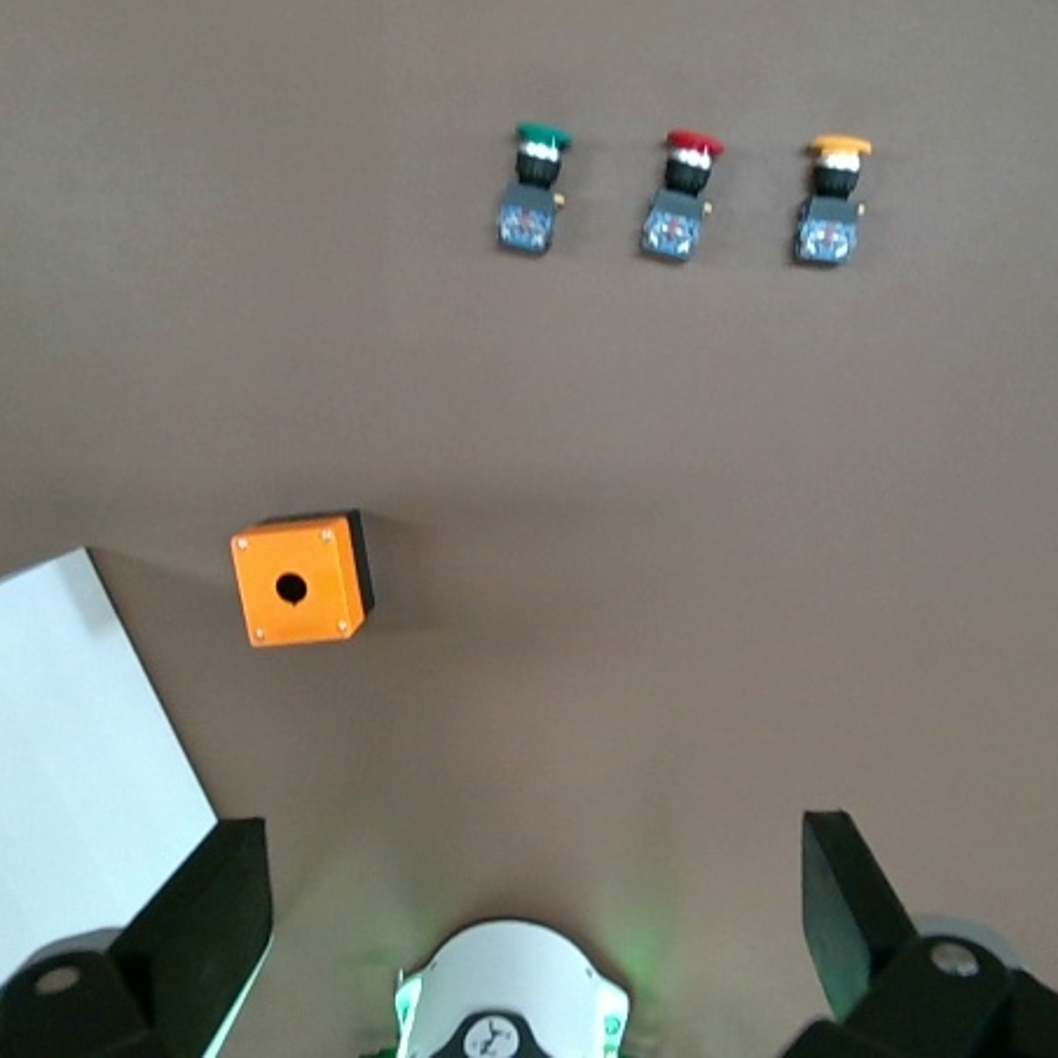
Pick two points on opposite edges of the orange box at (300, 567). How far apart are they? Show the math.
Physical span: about 8.4 cm
Opposite edges: (295, 518), (309, 642)
Apparent span = sqrt((309 - 295)^2 + (642 - 518)^2) = 125 px
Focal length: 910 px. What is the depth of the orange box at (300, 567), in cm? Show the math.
Depth = focal length * physical span / apparent span = 910 * 8.4 / 125 = 61.2 cm
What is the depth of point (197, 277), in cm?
63.0
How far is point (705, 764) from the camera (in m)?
0.693
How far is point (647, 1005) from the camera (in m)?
0.737
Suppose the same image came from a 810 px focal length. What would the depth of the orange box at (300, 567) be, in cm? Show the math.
Depth = focal length * physical span / apparent span = 810 * 8.4 / 125 = 54.4 cm
